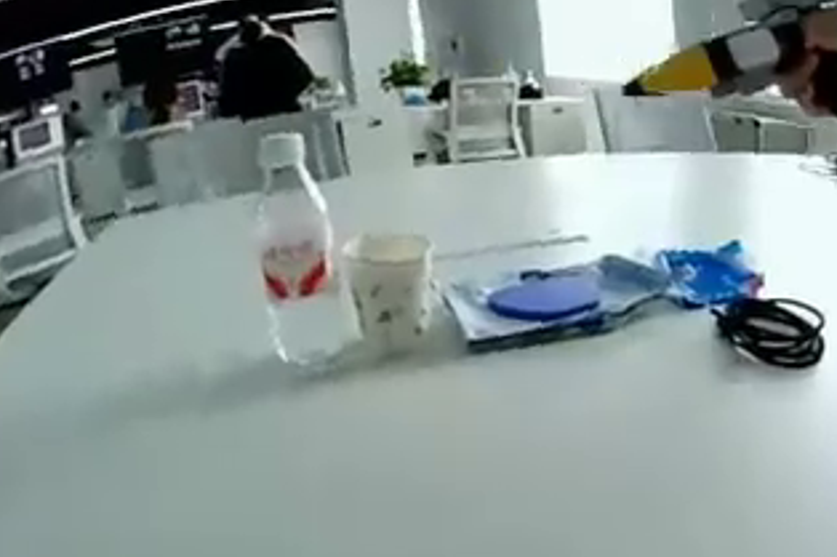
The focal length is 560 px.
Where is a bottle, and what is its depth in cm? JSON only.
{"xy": [294, 230], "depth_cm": 37.6}
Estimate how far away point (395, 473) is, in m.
0.31
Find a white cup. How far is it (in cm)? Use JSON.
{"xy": [401, 275], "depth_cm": 39.7}
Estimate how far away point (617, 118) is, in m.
1.41
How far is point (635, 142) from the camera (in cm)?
141.8
